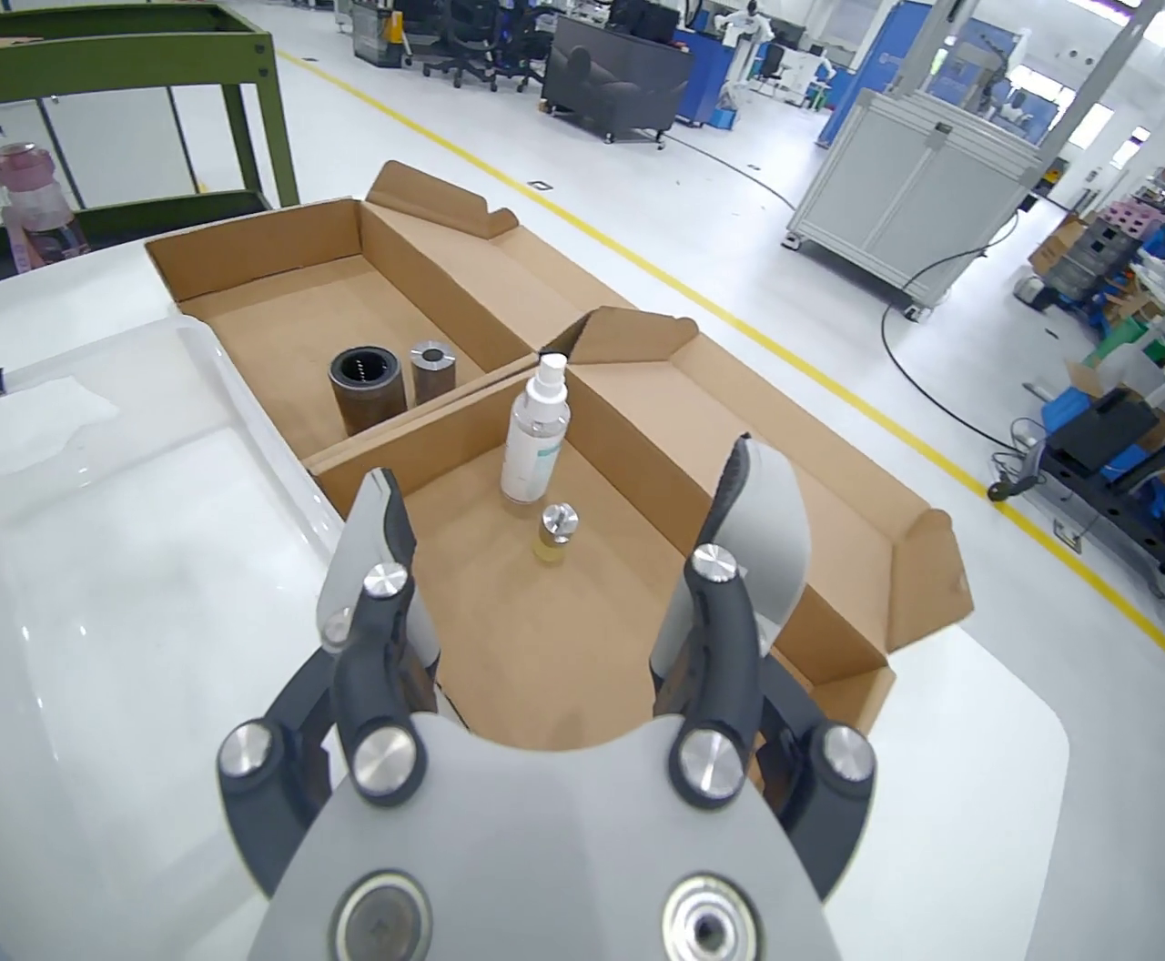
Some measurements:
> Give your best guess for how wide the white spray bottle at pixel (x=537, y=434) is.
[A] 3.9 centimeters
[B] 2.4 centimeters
A
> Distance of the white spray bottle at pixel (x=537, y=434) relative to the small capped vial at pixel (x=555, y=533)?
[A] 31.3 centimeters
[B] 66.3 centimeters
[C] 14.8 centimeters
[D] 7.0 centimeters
D
